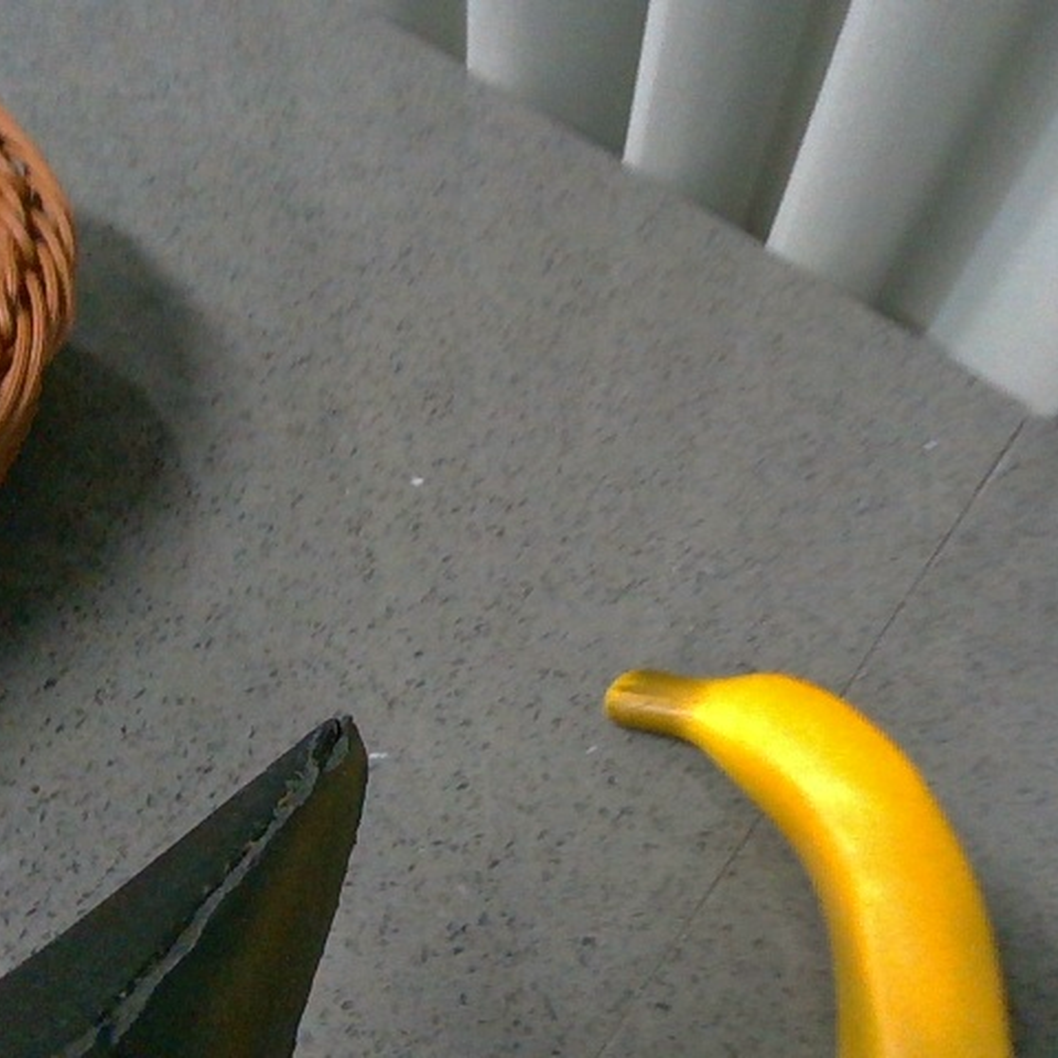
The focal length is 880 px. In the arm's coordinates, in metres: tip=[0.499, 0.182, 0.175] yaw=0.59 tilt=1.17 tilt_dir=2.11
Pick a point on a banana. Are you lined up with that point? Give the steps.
Banana: pixel (918, 979)
Spot straight below the gripper: (576, 983)
Gap right in the image ≈ 0.075 m
Gap up in the image ≈ -0.003 m
Image right, in the arm's axes = (cos(yaw), sin(yaw)) = (cos(0.59), sin(0.59)) = (0.831, 0.556)
Image up, in the arm's axes = (-sin(yaw), cos(yaw)) = (-0.556, 0.831)
Move = gap right * image right + gap up * image up = 0.075 * (0.831, 0.556) + (-0.003) * (-0.556, 0.831) = (0.064, 0.039) m
New position = tip + move = (0.499, 0.182) + (0.064, 0.039) = (0.563, 0.221) m
Distance to move = sqrt(0.064^2 + 0.039^2) = 0.075 m
Lined up (within 0.02 m)? 0.075 >= 0.02, so no
